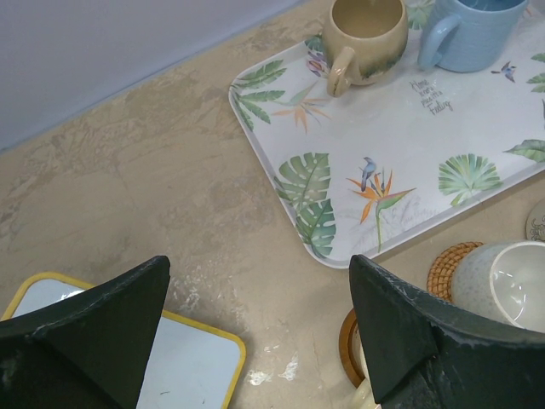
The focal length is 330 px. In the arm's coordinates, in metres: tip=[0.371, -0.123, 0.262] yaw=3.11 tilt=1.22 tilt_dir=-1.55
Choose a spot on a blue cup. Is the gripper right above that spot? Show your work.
Blue cup: at (466, 33)
Spot straight below the gripper: (300, 309)
Gap right in the picture ≈ 0.211 m
Gap up in the picture ≈ 0.300 m
Picture right, in the arm's axes = (cos(yaw), sin(yaw)) = (cos(3.11), sin(3.11)) = (-1.000, 0.032)
Picture up, in the arm's axes = (-sin(yaw), cos(yaw)) = (-0.032, -1.000)
Move = gap right * picture right + gap up * picture up = 0.211 * (-1.000, 0.032) + 0.300 * (-0.032, -1.000) = (-0.221, -0.293) m
New position = tip + move = (0.371, -0.123) + (-0.221, -0.293) = (0.150, -0.416) m
Length of the move = sqrt((-0.221)^2 + (-0.293)^2) = 0.367 m
Lined up (within 0.02 m)? 0.367 >= 0.02, so no
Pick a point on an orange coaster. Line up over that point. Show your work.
Orange coaster: at (439, 276)
Spot straight below the gripper: (300, 309)
Gap right in the picture ≈ 0.153 m
Gap up in the picture ≈ 0.031 m
Picture right, in the arm's axes = (cos(yaw), sin(yaw)) = (cos(3.11), sin(3.11)) = (-1.000, 0.032)
Picture up, in the arm's axes = (-sin(yaw), cos(yaw)) = (-0.032, -1.000)
Move = gap right * picture right + gap up * picture up = 0.153 * (-1.000, 0.032) + 0.031 * (-0.032, -1.000) = (-0.154, -0.026) m
New position = tip + move = (0.371, -0.123) + (-0.154, -0.026) = (0.217, -0.149) m
Length of the move = sqrt((-0.154)^2 + (-0.026)^2) = 0.156 m
Lined up before the move (within 0.02 m)? 0.156 >= 0.02, so no
